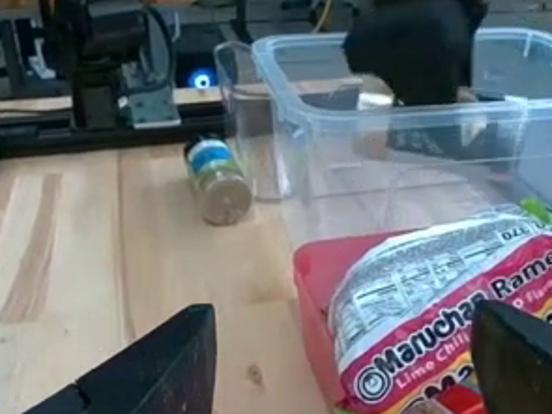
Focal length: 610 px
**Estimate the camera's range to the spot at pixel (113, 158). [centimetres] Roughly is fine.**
65

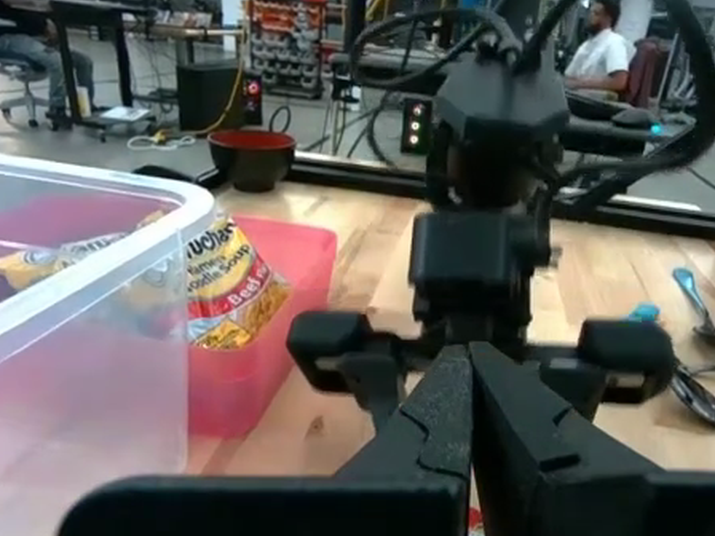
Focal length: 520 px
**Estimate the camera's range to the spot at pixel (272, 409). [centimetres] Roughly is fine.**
34

